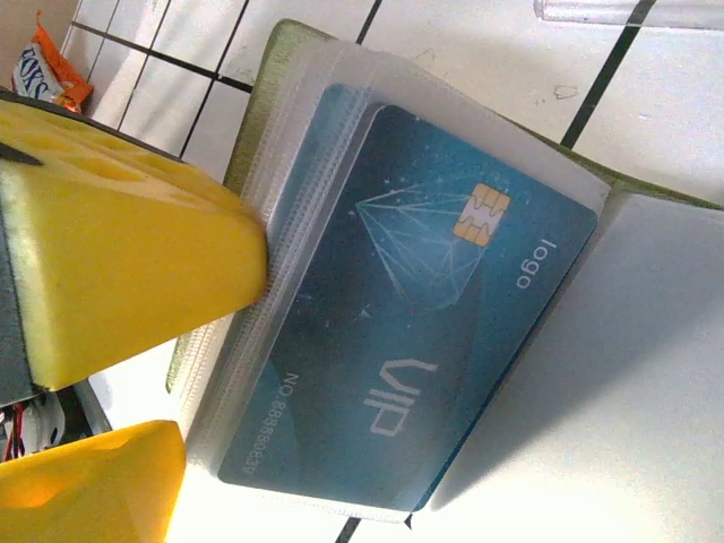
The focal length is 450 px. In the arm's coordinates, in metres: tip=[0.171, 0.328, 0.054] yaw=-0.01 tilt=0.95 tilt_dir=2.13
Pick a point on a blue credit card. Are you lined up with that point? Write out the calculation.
Blue credit card: at (419, 328)
Spot straight below the gripper: (409, 437)
Gap right in the picture: about 0.012 m
Gap up in the picture: about 0.022 m
Picture right, in the arm's axes = (cos(yaw), sin(yaw)) = (cos(-0.01), sin(-0.01)) = (1.000, -0.010)
Picture up, in the arm's axes = (-sin(yaw), cos(yaw)) = (0.010, 1.000)
Move = gap right * picture right + gap up * picture up = 0.012 * (1.000, -0.010) + 0.022 * (0.010, 1.000) = (0.012, 0.022) m
Target = tip + move = (0.171, 0.328) + (0.012, 0.022) = (0.183, 0.350) m
Distance to move = sqrt(0.012^2 + 0.022^2) = 0.025 m
Lined up (within 0.02 m)? 0.025 >= 0.02, so no
